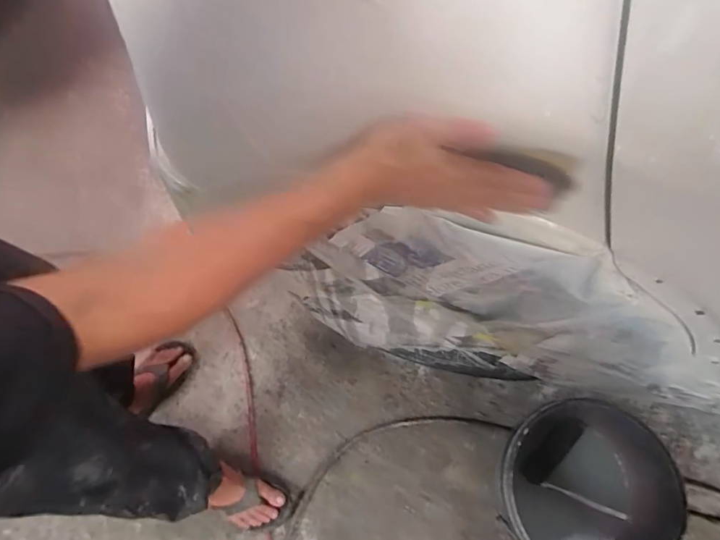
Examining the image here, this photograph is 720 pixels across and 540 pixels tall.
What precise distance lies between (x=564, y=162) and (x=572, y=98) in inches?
1.98

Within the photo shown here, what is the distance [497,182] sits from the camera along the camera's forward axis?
387 mm

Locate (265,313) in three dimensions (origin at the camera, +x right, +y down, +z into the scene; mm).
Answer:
(-251, 119, 1235)

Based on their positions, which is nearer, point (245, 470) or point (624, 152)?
point (624, 152)

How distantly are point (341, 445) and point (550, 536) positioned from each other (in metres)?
0.484

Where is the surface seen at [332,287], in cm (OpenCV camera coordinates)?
(-4.7, 3.2, 80.8)

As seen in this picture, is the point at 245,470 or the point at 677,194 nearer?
the point at 677,194

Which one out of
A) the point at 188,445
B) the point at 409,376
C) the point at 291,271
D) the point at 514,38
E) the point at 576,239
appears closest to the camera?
the point at 514,38

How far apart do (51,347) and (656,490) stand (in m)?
0.922

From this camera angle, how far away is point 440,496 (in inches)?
41.03

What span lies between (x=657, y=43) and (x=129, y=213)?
48.52 inches

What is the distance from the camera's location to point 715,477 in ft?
3.356

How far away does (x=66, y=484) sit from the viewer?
2.163 feet

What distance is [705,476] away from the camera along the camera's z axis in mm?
1027

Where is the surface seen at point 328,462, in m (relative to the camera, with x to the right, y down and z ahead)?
(-0.073, 0.458, 1.077)

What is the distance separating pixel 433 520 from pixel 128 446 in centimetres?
67.0

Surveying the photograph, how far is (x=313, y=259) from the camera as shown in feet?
2.382

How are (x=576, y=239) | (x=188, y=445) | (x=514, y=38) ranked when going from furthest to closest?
(x=188, y=445) > (x=576, y=239) > (x=514, y=38)

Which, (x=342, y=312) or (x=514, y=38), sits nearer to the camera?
(x=514, y=38)

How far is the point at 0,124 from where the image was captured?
1.218 metres

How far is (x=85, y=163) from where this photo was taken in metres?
1.264

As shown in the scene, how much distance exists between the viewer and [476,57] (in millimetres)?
340

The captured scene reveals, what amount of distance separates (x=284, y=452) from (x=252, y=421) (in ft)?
0.379
